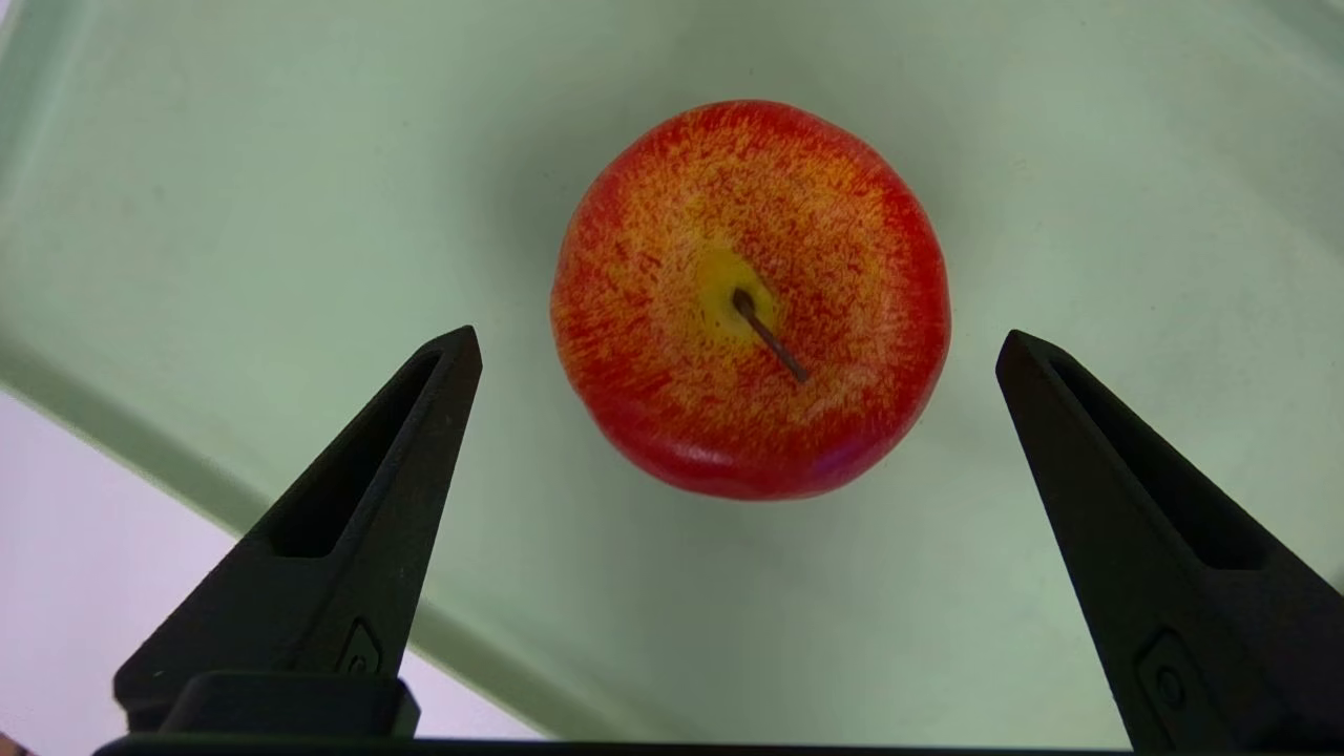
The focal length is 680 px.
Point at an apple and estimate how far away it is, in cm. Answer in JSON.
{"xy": [753, 313], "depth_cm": 11.8}
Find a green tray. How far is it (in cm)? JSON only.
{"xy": [300, 169], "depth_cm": 18.6}
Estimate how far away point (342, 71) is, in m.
0.18
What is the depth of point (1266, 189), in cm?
16.9
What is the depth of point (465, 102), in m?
0.18
